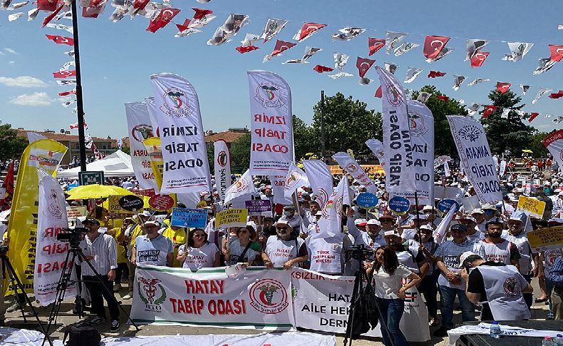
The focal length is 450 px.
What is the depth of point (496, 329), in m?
3.395
